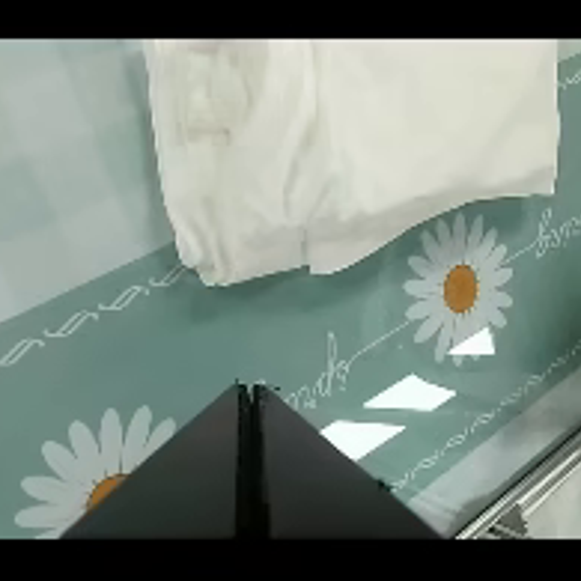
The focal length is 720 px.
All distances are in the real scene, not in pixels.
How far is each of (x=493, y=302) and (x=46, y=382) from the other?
0.360 m

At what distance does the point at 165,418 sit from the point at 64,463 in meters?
0.065

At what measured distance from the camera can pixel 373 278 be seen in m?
0.518

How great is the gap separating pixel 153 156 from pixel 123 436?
167 mm

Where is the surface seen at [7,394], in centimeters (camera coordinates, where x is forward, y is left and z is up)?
(38.2, 15.3, -5.7)

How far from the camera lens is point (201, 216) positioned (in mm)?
428

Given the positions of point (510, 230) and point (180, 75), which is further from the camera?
point (510, 230)

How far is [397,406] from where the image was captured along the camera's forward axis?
0.538 meters

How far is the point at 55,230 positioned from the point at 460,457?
1.195 feet

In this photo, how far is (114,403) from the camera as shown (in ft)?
1.364

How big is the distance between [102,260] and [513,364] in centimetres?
36.4

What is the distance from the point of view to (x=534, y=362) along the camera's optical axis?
620 mm

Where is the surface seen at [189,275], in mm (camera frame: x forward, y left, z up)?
(437, 62, 9)

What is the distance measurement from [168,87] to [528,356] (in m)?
0.379

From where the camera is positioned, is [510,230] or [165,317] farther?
[510,230]

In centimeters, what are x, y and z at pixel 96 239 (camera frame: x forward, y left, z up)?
(40.4, 11.0, 2.9)

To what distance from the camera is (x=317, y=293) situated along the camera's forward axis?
1.612 ft

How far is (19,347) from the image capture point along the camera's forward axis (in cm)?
38.3

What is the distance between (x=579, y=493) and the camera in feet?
2.165

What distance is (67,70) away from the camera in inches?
15.36
